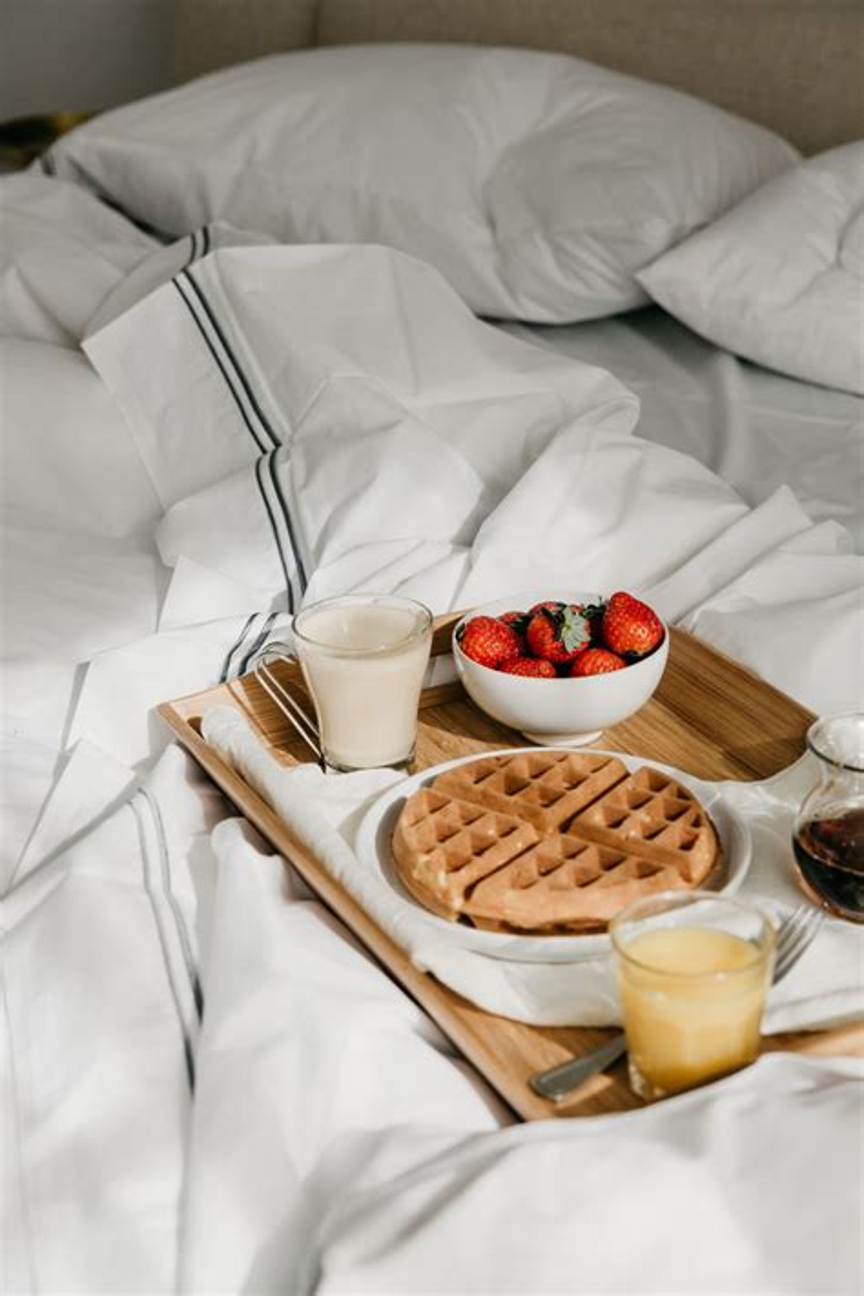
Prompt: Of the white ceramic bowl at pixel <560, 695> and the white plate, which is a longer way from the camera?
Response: white ceramic bowl

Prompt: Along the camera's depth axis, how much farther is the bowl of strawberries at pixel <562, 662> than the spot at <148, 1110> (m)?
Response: 0.25

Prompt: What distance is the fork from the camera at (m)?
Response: 1.10

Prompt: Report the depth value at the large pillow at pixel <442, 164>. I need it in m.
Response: 2.29

